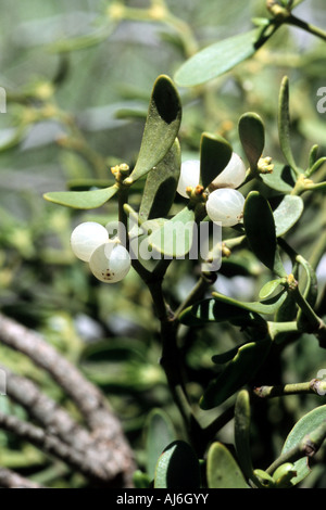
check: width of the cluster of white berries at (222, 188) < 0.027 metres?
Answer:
yes
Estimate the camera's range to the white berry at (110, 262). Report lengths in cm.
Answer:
about 19.5 centimetres
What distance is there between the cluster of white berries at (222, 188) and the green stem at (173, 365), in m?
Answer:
about 0.045 metres
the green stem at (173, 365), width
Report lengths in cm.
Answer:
about 0.4 centimetres
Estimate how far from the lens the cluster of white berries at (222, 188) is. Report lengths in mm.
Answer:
about 203 millimetres
